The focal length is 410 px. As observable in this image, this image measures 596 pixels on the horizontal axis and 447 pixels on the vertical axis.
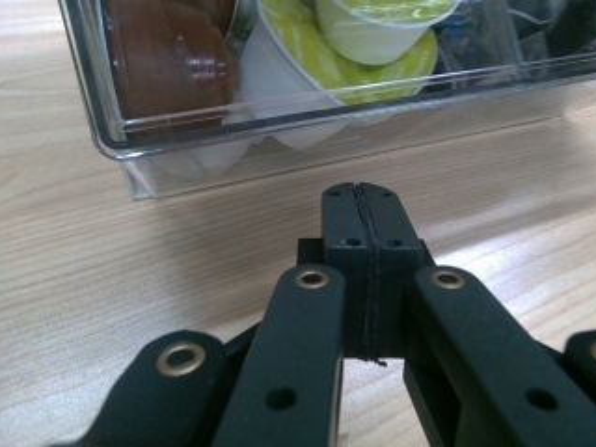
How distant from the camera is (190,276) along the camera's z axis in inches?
6.58

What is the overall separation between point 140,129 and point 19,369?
10.1 centimetres

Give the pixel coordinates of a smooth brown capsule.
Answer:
[166,56]

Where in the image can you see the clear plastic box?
(121, 140)

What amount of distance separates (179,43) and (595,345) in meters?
0.12

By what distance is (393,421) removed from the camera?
0.14m

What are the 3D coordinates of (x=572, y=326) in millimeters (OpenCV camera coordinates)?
(121, 46, 168)

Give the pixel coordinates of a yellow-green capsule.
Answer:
(373, 43)

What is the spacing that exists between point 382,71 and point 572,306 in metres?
0.14

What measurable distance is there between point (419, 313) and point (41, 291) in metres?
0.15

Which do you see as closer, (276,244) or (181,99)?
(181,99)

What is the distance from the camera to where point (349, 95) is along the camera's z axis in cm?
12.1

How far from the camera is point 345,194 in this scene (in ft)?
0.40

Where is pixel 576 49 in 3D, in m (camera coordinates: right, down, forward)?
(0.114, -0.072, 0.156)

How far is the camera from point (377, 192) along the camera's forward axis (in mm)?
124

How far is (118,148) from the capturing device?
9.9 centimetres

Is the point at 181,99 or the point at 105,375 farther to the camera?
the point at 105,375

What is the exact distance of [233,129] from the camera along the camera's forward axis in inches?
4.28

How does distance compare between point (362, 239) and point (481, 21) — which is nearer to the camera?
point (362, 239)

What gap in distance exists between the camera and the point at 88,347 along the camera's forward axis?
15.0 cm
